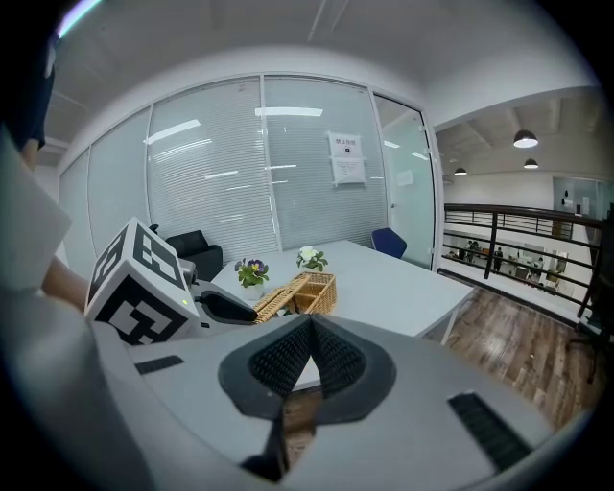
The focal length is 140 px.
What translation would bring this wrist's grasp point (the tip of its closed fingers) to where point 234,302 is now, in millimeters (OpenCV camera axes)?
(-105, 33, 83)

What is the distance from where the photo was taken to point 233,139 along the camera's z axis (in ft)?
2.997

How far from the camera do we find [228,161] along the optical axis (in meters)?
0.941

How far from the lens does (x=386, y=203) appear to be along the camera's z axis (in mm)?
1349

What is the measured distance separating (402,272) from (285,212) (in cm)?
90.7

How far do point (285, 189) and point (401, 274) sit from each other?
0.978 m

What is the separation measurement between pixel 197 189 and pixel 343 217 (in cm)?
123.6

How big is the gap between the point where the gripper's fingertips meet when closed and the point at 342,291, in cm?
42.5

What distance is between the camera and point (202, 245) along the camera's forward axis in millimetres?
930

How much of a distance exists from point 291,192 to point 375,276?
2.899 ft

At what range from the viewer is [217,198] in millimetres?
971

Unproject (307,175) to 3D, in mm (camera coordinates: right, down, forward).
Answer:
(-29, -554, 1118)

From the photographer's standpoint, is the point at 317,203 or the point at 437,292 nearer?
the point at 437,292

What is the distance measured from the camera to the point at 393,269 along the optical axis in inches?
23.09

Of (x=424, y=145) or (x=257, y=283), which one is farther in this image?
(x=424, y=145)

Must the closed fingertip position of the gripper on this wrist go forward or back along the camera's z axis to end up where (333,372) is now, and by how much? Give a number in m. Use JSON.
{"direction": "back", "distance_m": 0.031}

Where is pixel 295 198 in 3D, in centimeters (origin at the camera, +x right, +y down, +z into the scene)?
(-12.1, -36.7, 112.7)

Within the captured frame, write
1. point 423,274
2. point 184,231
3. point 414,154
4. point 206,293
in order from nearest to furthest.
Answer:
point 206,293 → point 423,274 → point 184,231 → point 414,154

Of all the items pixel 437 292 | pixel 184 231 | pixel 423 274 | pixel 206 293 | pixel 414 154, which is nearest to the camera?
pixel 206 293

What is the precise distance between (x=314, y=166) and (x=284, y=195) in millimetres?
349

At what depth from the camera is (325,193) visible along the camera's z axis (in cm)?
117.9

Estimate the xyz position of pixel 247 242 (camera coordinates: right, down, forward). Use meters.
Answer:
(-0.504, -0.013, 1.085)

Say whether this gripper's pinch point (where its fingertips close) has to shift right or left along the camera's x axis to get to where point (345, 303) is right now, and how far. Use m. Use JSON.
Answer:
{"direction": "right", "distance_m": 0.115}

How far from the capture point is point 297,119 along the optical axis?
100.6 cm

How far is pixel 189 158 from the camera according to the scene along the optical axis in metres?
0.849

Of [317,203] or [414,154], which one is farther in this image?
[414,154]

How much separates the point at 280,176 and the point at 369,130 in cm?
102.2
